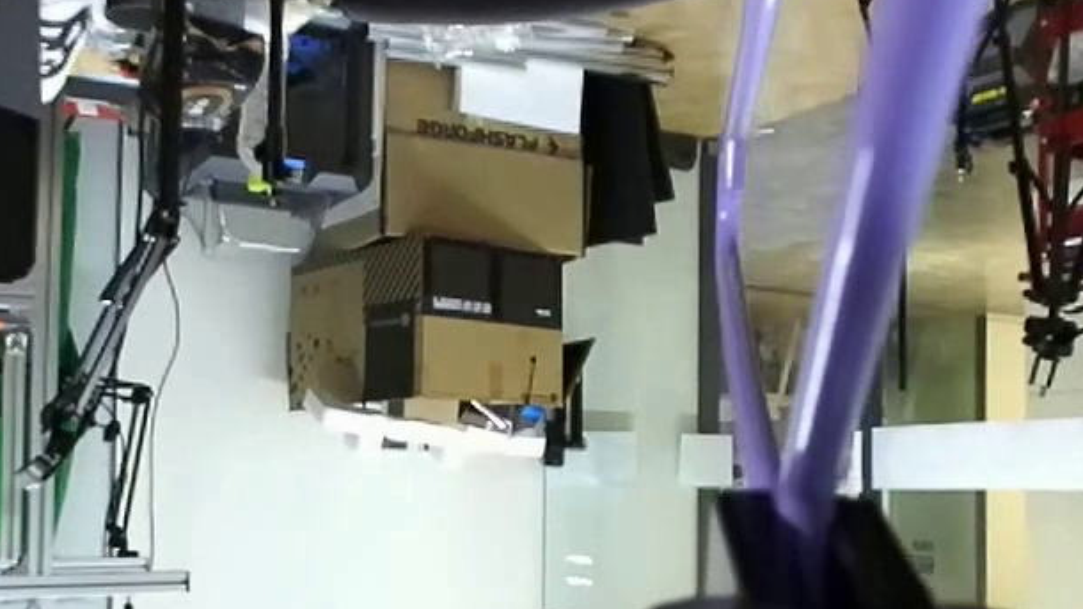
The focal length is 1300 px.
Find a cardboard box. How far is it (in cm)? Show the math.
Pixel: (423, 309)
Edges: (422, 236), (426, 398)
Size in the image = √((426 − 422)² + (398 − 236)²) = 162 px
True size ≈ 45.2 cm
Distance from the camera = focal length × true size / size in the image = 1300 × 45.2 / 162 = 362.7 cm
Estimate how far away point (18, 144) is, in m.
2.24
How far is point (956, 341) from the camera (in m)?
4.59
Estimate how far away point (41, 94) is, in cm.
179.9
